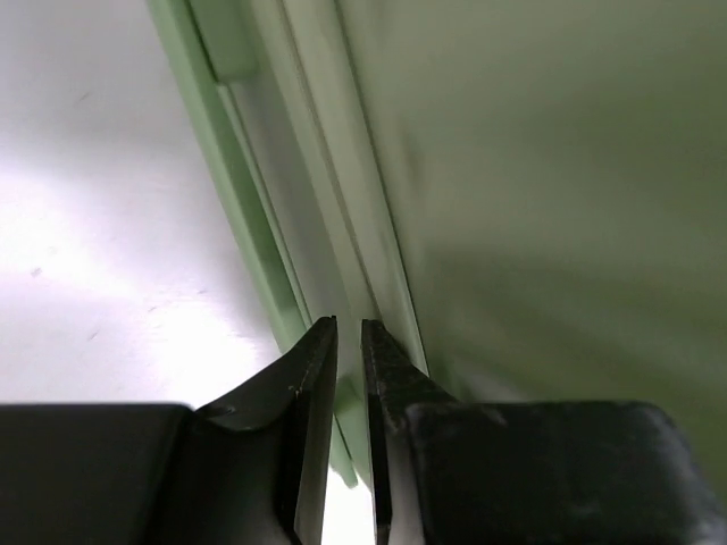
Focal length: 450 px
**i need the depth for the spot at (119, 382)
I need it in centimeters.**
22.7

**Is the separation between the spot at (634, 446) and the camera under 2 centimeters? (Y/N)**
N.

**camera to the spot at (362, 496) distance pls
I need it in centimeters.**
34.3

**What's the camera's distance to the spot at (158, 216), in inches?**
8.3

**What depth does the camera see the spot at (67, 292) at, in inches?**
8.0

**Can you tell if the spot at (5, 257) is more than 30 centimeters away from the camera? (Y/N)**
N.

